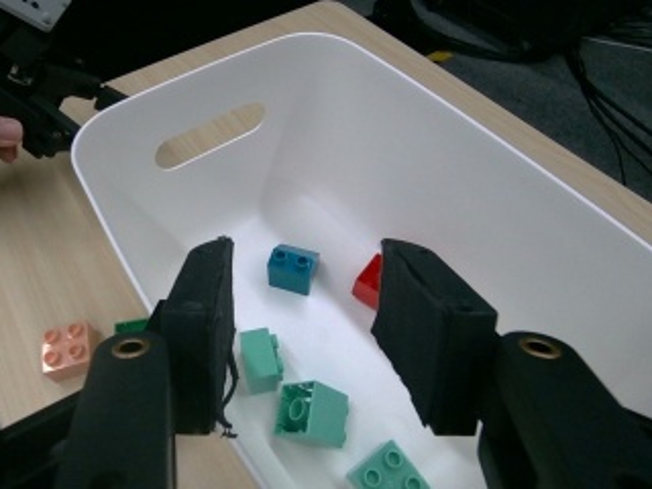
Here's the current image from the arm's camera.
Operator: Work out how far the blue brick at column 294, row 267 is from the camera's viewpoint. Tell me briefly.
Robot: I'd say 31.6 cm.
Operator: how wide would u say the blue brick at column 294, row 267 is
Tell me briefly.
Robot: About 3.3 cm.
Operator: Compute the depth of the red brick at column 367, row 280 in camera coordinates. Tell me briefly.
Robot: It's about 31.5 cm away.
